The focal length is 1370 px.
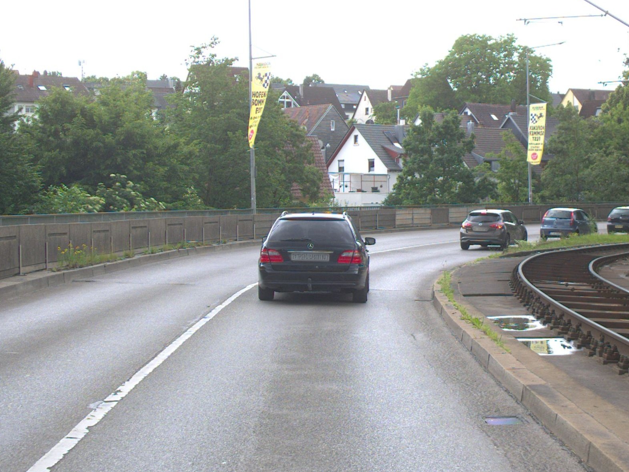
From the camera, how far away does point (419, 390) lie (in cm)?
1179

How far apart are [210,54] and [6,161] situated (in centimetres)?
1777

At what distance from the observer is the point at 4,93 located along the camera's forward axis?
4897cm

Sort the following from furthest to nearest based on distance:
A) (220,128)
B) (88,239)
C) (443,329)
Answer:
(220,128)
(88,239)
(443,329)

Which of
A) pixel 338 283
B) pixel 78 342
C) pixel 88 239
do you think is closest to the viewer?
pixel 78 342

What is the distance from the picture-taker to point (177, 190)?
5783 centimetres

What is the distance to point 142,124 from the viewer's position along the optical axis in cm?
5526

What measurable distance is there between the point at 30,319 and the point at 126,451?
9965 millimetres

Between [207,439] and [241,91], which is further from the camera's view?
[241,91]

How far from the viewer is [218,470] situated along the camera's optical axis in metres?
8.14

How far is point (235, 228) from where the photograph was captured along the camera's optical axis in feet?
151

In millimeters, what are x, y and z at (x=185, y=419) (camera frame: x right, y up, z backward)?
(-952, -1339, -10129)

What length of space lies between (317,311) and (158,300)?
3191 mm

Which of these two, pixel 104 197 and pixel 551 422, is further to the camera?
pixel 104 197

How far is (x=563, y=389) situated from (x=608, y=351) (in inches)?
98.3

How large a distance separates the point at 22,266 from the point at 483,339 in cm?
1132

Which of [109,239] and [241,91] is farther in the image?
[241,91]

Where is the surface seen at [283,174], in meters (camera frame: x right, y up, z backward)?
(-1.47, 2.91, -64.88)

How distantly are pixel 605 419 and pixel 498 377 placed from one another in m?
3.51

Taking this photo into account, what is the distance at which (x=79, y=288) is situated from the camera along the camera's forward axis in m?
25.0

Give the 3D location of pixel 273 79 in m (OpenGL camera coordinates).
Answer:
(-1.62, 6.13, -54.22)

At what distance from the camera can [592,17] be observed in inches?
1267

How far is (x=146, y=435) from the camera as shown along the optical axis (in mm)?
9338
